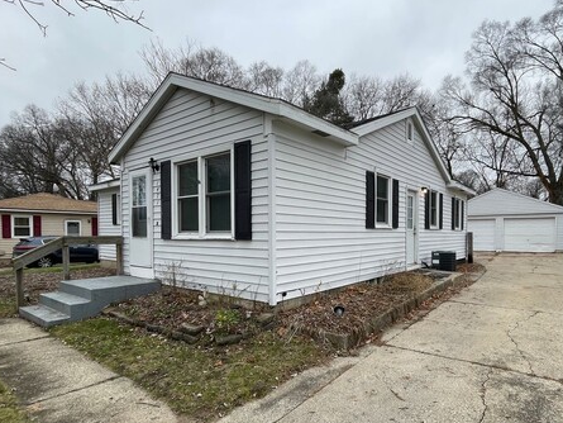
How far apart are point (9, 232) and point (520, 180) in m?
40.3

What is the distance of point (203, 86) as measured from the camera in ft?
21.1

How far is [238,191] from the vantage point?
5.90 metres

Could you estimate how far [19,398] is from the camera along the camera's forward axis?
3440mm

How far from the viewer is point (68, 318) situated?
609 cm

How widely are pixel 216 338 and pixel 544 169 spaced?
1330 inches

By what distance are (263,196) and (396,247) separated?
15.9ft

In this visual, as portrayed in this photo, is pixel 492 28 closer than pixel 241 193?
No

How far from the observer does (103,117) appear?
25.2m

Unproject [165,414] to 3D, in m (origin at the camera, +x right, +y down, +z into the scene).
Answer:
(-1.00, 1.78, 2.99)

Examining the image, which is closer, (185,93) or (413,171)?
(185,93)

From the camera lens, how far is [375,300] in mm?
6155

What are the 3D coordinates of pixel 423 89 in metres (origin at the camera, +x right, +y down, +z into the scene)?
(10.86, -9.17, 26.30)

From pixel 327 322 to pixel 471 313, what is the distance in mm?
2987

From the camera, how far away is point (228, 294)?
6.07m

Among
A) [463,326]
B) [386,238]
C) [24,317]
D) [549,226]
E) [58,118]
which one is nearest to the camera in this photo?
[463,326]

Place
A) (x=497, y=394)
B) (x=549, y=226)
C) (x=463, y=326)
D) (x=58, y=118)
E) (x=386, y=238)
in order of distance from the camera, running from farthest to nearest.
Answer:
1. (x=58, y=118)
2. (x=549, y=226)
3. (x=386, y=238)
4. (x=463, y=326)
5. (x=497, y=394)

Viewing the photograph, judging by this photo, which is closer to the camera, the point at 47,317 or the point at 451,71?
the point at 47,317

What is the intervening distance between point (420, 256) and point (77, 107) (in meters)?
25.2

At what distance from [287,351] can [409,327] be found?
2209 millimetres

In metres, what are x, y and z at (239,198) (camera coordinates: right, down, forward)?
(-0.65, -0.19, 5.86)

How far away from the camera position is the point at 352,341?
4.51m

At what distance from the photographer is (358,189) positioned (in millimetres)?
7487
